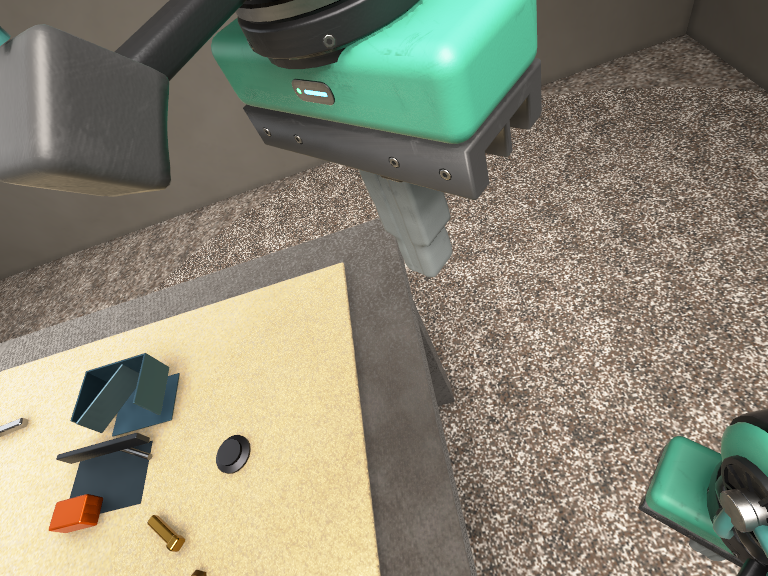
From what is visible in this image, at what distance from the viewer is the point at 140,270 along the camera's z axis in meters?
2.040

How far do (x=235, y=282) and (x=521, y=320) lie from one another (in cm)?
89.6

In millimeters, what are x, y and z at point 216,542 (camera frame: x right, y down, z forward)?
(-195, 296, 494)

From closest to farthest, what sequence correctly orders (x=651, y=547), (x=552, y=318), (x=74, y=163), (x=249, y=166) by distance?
1. (x=74, y=163)
2. (x=651, y=547)
3. (x=552, y=318)
4. (x=249, y=166)

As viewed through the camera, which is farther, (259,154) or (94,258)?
(94,258)

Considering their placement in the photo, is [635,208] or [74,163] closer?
[74,163]

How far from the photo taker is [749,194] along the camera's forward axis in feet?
4.353

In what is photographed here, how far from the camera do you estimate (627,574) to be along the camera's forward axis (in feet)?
2.985

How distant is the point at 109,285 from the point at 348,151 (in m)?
2.297

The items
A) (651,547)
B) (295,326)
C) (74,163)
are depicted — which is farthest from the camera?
(651,547)

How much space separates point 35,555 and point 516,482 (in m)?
0.951

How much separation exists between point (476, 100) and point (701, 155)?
1.768 meters

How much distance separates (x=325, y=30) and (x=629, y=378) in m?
1.254

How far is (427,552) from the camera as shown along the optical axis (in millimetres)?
434

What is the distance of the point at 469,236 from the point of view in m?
1.562

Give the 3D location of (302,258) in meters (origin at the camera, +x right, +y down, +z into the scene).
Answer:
(-0.141, -0.051, 0.733)

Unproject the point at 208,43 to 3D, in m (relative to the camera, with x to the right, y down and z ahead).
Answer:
(-0.663, -0.924, 1.605)

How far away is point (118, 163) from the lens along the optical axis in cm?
7.7

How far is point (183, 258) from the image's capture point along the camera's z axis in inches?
78.48

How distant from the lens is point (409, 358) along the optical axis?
22.22 inches

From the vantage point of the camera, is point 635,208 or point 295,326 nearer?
point 295,326

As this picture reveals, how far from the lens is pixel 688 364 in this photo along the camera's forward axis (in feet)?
3.627

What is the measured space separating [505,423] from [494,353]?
0.691 ft
